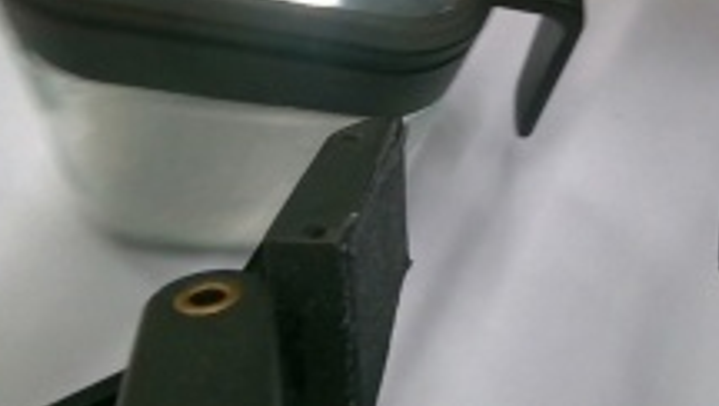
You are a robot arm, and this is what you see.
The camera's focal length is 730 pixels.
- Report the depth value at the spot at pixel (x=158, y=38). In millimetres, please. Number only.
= 110
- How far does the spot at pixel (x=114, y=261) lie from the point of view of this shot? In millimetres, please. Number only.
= 172
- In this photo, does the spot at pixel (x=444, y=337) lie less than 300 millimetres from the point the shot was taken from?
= yes
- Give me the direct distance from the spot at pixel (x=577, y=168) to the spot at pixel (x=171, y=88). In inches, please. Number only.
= 4.8
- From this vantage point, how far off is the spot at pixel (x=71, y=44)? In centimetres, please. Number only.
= 11.2
